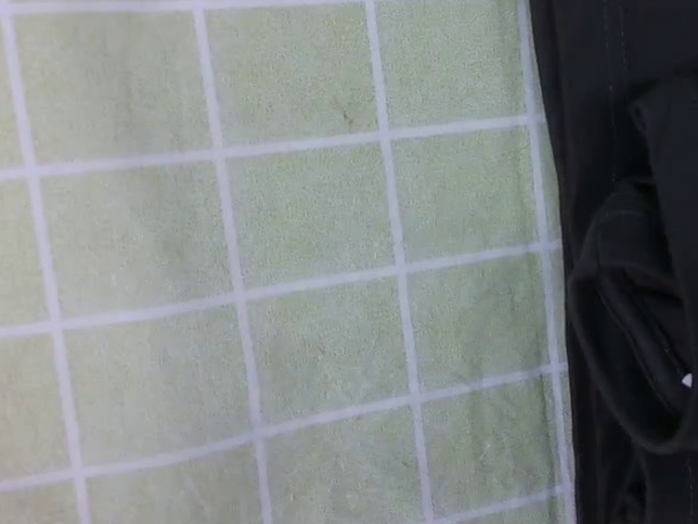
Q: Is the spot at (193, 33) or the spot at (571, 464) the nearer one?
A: spot at (193, 33)
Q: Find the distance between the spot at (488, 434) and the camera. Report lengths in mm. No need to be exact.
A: 299
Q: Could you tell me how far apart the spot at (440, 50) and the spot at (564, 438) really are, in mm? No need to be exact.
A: 127
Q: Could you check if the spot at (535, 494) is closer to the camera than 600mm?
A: Yes.
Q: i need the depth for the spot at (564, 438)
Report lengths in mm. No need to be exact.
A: 306
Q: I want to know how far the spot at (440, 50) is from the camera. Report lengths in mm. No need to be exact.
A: 285
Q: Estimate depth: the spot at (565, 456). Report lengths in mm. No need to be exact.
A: 307
